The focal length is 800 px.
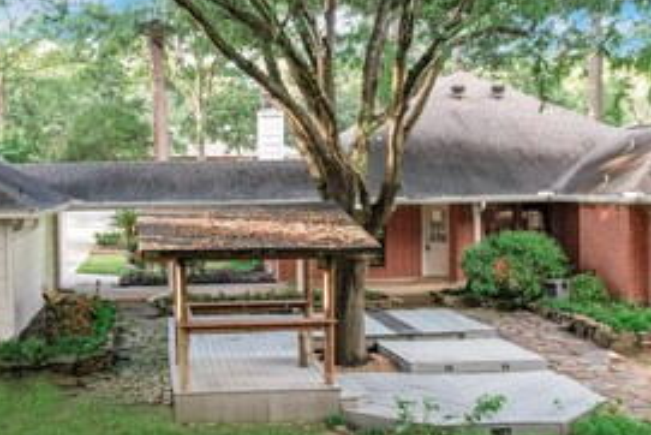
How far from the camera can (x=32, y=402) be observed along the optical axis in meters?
9.35

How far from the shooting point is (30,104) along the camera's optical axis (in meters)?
41.0

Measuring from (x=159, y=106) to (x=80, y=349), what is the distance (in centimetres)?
2051

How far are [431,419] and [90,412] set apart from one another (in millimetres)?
3926

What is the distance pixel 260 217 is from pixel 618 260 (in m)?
9.15

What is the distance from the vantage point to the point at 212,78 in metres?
41.1

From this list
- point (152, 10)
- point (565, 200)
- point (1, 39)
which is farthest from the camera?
point (1, 39)

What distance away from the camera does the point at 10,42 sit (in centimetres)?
3668

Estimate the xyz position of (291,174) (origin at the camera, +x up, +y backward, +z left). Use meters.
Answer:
(1.07, -19.93, 0.89)

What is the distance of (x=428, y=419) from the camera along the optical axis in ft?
28.7

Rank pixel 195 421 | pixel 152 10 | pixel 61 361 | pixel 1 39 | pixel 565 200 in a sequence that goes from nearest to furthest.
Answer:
pixel 195 421 < pixel 61 361 < pixel 565 200 < pixel 152 10 < pixel 1 39

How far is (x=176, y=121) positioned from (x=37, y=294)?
3061 cm

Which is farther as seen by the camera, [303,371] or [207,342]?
[207,342]

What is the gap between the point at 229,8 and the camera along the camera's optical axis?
1076 cm

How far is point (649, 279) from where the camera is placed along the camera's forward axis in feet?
53.2

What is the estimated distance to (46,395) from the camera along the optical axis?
9675mm

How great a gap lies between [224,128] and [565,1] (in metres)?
37.6

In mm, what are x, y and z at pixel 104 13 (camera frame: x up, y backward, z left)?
(5946, -23002, 6498)

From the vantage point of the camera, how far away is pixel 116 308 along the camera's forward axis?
16092 mm

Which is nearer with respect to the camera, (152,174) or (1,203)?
(1,203)

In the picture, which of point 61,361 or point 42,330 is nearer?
point 61,361

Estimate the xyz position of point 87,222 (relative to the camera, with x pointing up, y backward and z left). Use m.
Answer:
(-0.26, -40.43, 12.40)

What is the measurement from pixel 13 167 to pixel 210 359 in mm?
9643
